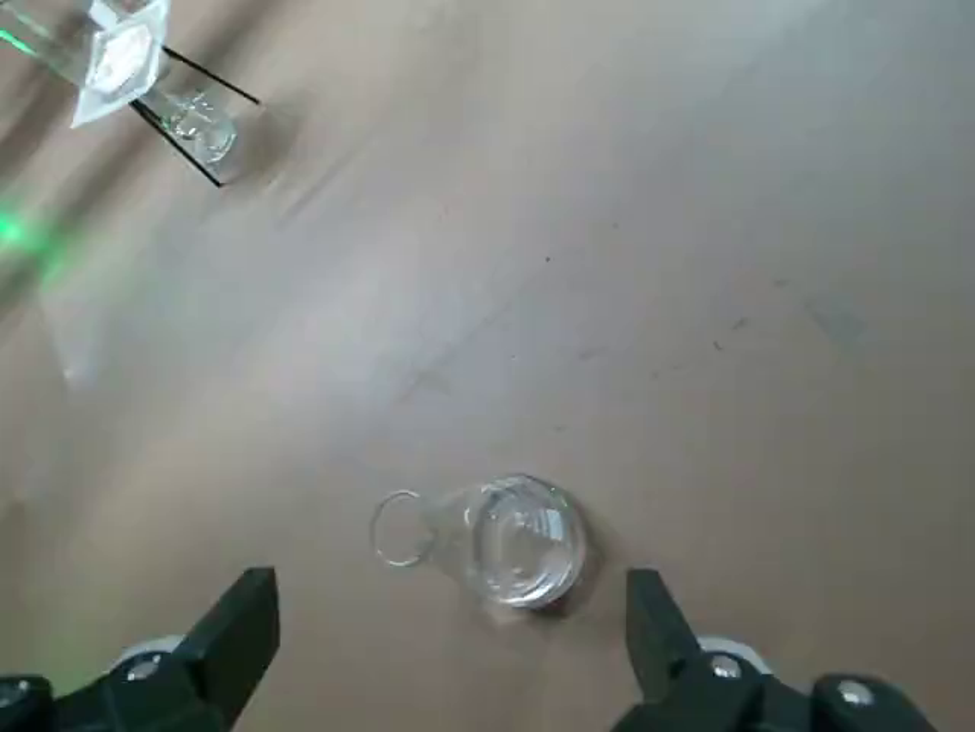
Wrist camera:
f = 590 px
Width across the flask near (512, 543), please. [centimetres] That'd be about 8.0cm.
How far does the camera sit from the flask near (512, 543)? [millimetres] 400mm.
